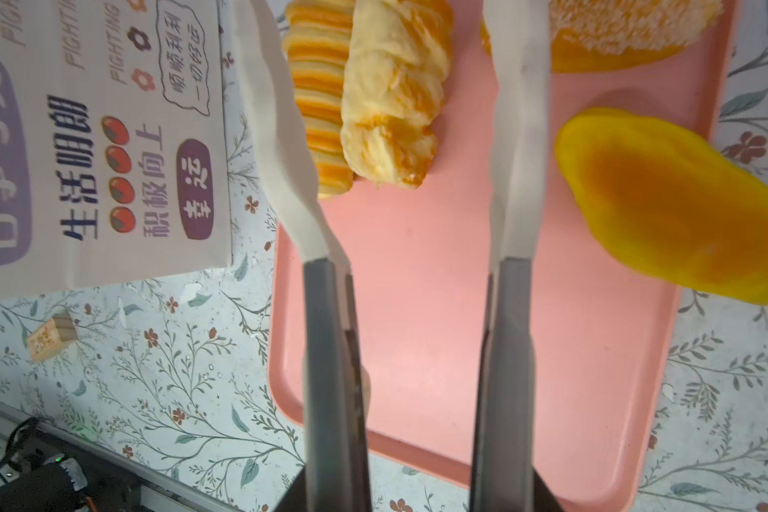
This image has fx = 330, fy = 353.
[request] Moving forward 110 mm, would the gripper's fingertips go farther than the pink tray near (413, 236)? (Y/N)
[reply] N
[request] Assuming the crumbly orange bread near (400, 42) stays put, should the pink tray near (413, 236) be carried down or up in the picture to reach it?
[reply] up
